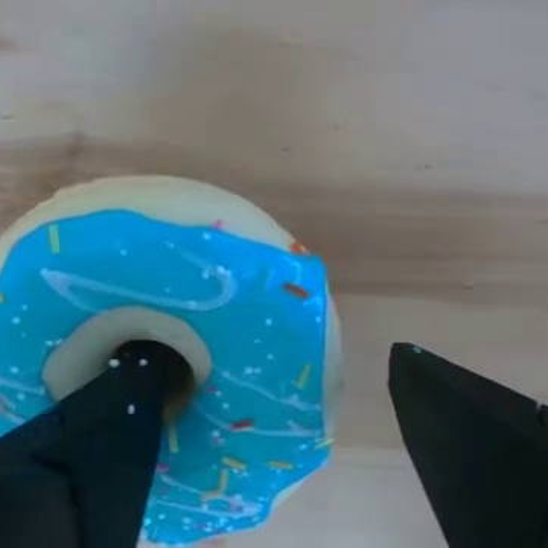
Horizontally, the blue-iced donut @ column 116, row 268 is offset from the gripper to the left.
